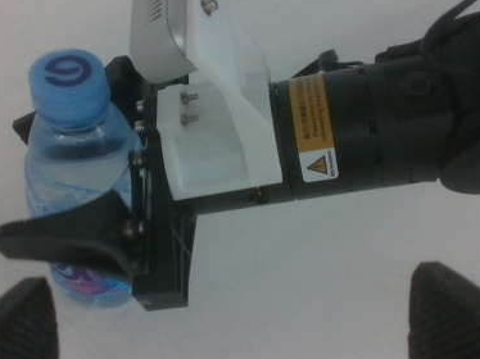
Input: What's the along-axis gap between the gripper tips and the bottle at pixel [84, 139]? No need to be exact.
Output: The bottle at pixel [84, 139]: 5 in.
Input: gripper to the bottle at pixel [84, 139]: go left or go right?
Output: Easy: left.
